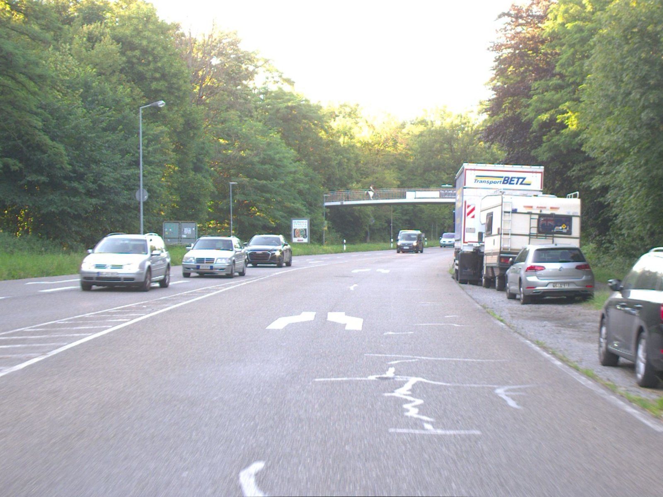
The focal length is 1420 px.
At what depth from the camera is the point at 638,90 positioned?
40608 mm

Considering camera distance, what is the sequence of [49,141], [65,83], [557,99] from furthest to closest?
[65,83], [49,141], [557,99]

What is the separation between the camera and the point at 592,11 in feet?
172

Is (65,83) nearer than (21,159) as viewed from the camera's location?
No

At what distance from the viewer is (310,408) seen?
12413mm

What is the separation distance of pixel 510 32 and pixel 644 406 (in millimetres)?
49279

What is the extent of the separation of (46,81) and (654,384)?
170 ft

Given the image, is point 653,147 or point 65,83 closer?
point 653,147

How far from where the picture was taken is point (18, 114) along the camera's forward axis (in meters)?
63.3

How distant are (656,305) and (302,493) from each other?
696cm

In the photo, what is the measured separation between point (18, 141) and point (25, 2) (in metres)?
8.18

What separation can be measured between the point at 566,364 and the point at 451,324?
715cm

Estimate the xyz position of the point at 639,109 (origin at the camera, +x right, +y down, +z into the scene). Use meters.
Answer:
(9.31, -4.16, 42.83)

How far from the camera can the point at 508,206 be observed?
40603mm

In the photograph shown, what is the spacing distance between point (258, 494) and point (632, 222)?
42798mm

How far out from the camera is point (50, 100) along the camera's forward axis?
67689 mm

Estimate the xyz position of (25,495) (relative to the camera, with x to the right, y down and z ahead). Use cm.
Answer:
(-178, 143, 830)

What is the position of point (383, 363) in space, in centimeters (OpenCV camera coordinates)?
(61, 136, 1685)

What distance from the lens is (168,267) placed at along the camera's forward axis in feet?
122

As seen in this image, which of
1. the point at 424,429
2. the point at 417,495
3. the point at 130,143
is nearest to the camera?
the point at 417,495

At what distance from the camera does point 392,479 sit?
29.3ft

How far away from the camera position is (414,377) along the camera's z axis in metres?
15.2

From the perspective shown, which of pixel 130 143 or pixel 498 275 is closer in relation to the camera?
pixel 498 275
